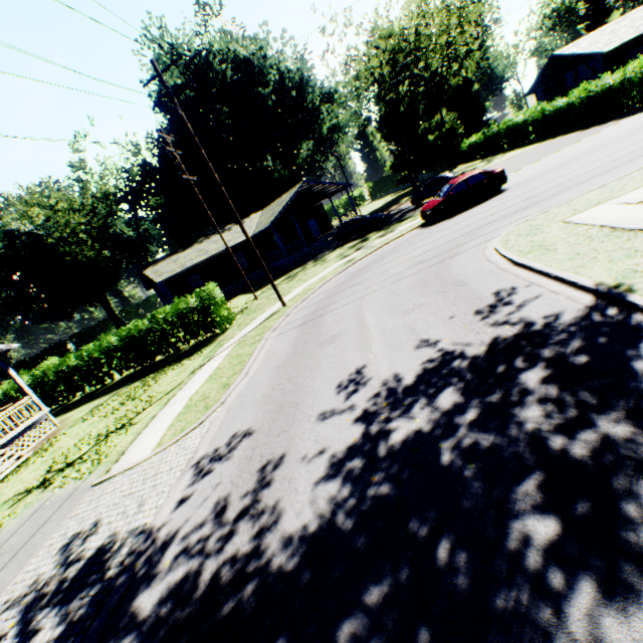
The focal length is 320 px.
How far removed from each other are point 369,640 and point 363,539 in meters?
0.95

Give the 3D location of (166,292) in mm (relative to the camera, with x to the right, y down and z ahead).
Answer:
(-15269, -2817, 31625)

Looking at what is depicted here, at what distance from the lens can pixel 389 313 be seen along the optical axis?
9750 mm

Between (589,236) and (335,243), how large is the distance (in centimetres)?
2512

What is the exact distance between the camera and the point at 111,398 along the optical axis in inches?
663

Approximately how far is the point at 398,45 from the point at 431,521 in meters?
41.4

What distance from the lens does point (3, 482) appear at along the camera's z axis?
12.3 metres

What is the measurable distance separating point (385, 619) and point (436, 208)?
19.3 metres

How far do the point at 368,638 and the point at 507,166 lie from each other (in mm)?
31741

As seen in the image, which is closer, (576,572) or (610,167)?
(576,572)

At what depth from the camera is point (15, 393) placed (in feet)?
67.8

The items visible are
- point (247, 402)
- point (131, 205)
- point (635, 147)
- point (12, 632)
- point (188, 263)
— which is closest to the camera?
point (12, 632)

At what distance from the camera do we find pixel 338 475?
4910 mm

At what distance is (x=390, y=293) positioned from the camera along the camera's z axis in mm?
11305

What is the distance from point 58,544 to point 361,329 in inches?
337

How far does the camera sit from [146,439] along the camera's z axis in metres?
9.42

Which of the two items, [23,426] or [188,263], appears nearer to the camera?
[23,426]

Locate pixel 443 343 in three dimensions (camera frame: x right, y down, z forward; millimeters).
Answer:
(2625, 465, 6914)

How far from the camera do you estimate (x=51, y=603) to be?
519 centimetres

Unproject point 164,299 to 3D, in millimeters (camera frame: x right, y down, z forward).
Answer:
(-17453, -2398, 35688)

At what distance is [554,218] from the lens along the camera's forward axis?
10312 millimetres

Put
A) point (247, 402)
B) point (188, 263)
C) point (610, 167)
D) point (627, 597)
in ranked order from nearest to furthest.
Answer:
1. point (627, 597)
2. point (247, 402)
3. point (610, 167)
4. point (188, 263)

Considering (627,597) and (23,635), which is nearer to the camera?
(627,597)
